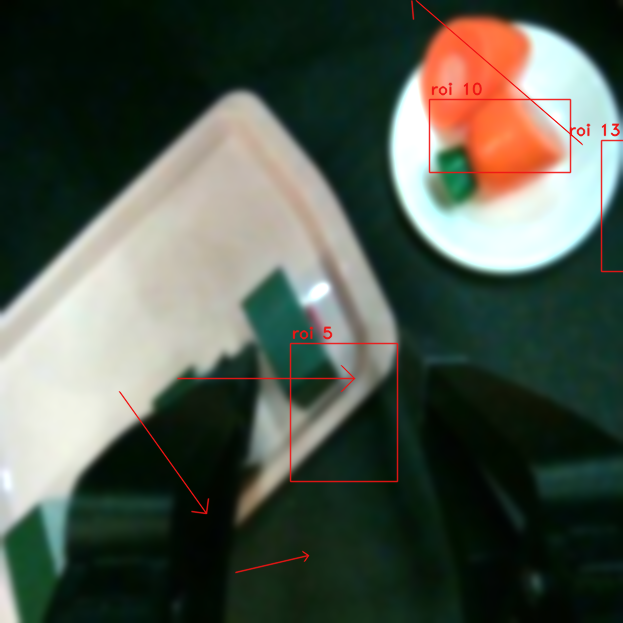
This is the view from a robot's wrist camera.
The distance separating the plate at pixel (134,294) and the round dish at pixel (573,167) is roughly 23.0 cm.
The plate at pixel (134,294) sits 22.6 cm from the camera.
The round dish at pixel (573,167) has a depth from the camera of 18.5 cm.
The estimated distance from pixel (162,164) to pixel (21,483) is 15.2 cm.
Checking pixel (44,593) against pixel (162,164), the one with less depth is pixel (44,593).
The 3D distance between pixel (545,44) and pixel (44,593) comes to 30.2 cm.
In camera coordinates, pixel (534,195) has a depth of 18.7 cm.
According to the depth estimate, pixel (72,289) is 23.6 cm from the camera.
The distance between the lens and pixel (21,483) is 21.3 cm.
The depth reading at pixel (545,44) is 19.7 cm.
